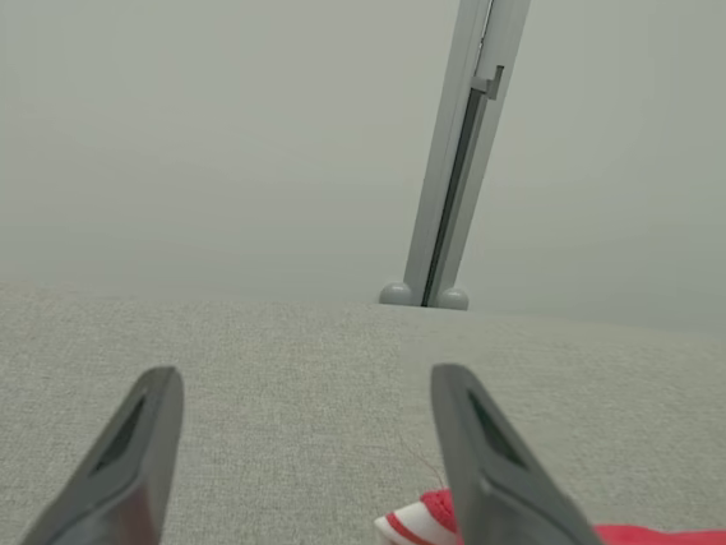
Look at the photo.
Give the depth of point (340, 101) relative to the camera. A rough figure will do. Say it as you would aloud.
seventy centimetres

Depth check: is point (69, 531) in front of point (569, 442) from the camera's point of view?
yes

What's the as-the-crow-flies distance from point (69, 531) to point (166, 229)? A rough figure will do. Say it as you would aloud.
seventy centimetres

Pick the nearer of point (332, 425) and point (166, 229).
point (332, 425)

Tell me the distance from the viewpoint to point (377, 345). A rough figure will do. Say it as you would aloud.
thirty-nine centimetres

